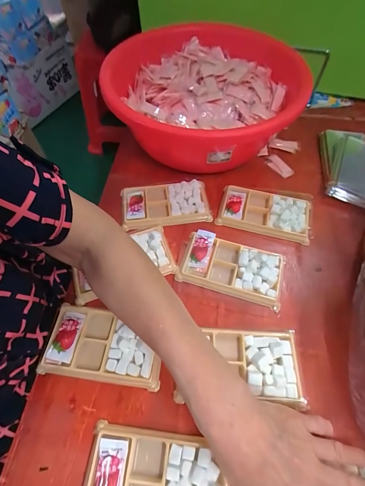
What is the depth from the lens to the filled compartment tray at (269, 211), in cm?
40.6
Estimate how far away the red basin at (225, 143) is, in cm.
44.8
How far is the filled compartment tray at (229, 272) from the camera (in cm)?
35.5
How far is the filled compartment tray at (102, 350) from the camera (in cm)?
30.2
